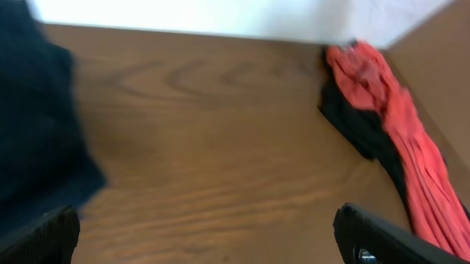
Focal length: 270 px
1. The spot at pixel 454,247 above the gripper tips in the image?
no
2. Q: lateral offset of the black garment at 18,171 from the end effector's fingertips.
left 5.0 inches
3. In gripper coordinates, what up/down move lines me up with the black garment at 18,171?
down 1.5 inches
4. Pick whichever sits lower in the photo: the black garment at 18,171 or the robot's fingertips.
the robot's fingertips
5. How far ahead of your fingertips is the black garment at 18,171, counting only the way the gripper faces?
3.0 inches
